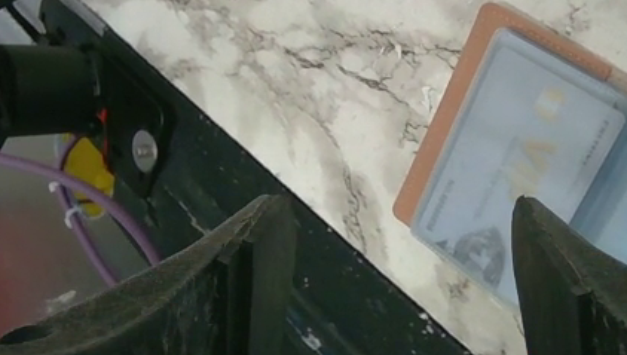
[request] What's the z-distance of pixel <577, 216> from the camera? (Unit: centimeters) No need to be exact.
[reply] 22 centimeters.
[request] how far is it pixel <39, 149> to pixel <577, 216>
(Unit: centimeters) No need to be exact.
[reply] 48 centimeters.
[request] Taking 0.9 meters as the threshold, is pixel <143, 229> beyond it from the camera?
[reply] No.
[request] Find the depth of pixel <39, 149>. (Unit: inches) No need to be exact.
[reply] 23 inches.
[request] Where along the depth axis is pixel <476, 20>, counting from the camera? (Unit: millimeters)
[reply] 246 millimeters.
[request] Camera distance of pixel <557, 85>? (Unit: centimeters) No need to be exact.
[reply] 22 centimeters.
